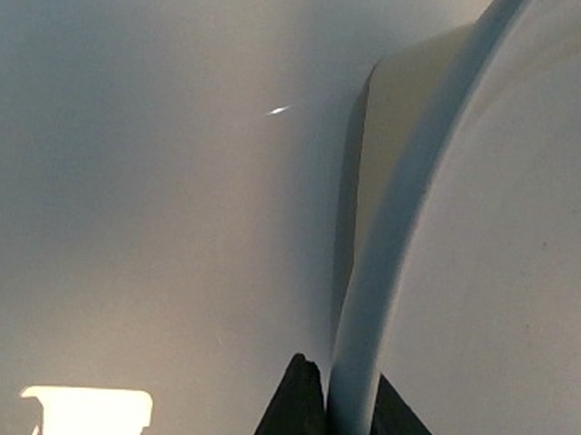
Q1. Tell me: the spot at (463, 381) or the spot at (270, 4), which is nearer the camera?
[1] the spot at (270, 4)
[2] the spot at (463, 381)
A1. [2] the spot at (463, 381)

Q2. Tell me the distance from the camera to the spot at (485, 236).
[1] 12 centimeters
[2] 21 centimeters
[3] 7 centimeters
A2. [1] 12 centimeters

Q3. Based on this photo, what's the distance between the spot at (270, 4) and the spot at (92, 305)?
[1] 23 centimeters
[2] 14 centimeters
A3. [1] 23 centimeters

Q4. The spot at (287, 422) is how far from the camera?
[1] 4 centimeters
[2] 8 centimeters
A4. [2] 8 centimeters

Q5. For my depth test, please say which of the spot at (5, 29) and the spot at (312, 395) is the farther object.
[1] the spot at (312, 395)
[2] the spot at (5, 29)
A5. [2] the spot at (5, 29)

